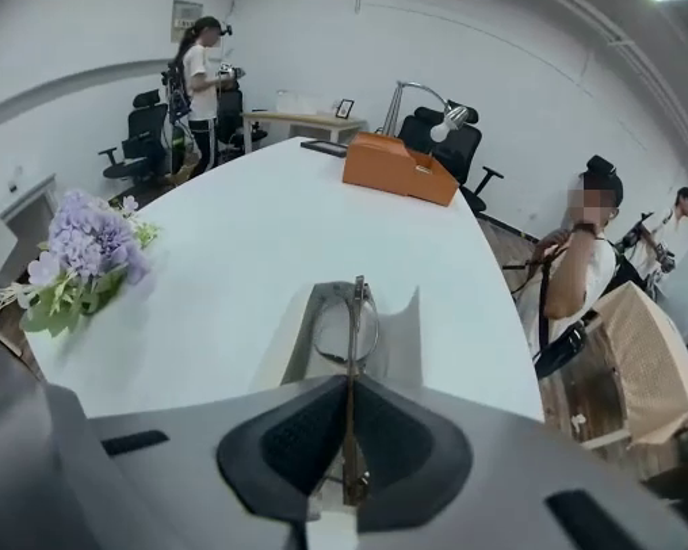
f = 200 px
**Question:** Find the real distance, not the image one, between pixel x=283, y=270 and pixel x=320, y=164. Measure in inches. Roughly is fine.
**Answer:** 16in

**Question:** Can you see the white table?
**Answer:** yes

